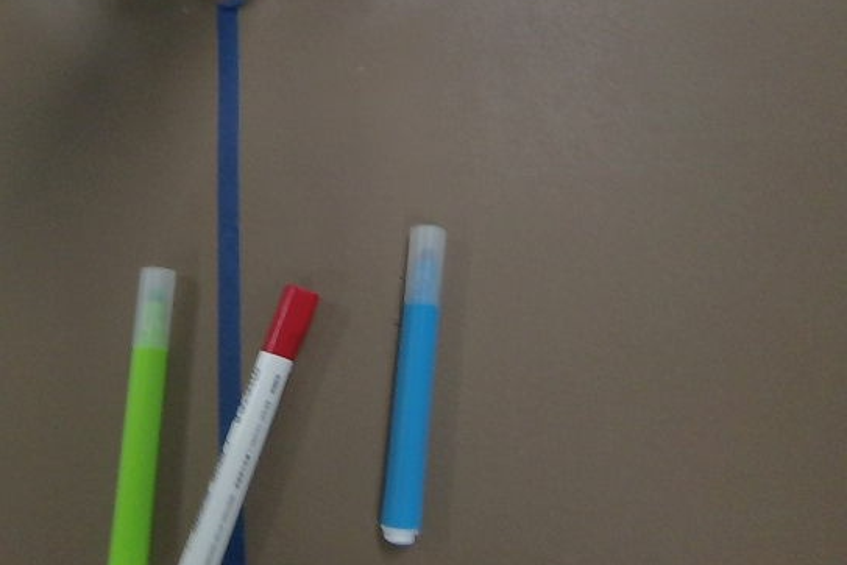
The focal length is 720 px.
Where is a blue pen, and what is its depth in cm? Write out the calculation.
Location: (401, 517)
Edge pixels: (399, 543), (428, 225)
Span in pixels = sqrt((428 - 399)^2 + (543 - 225)^2) = 319 px
Actual span ≈ 13.4 cm
Distance = focal length * actual span / span in pixels = 720 * 13.4 / 319 = 30.2 cm
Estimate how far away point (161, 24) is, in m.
0.365
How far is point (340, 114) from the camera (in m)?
0.346
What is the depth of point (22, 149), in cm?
35.2
